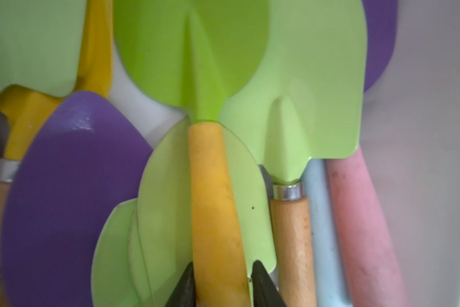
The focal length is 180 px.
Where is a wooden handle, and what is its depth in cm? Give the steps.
Location: (290, 213)
Opposite edges: (277, 263), (313, 260)
Span in pixels = sqrt((313 - 277)**2 + (263 - 260)**2) = 36 px
True span ~ 2.1 cm
Distance from the camera = focal length * true span / span in pixels = 180 * 2.1 / 36 = 10.5 cm
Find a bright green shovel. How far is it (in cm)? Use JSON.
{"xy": [191, 46], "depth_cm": 8.3}
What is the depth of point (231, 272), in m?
0.07
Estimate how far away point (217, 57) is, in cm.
8.7
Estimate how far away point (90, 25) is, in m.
0.07
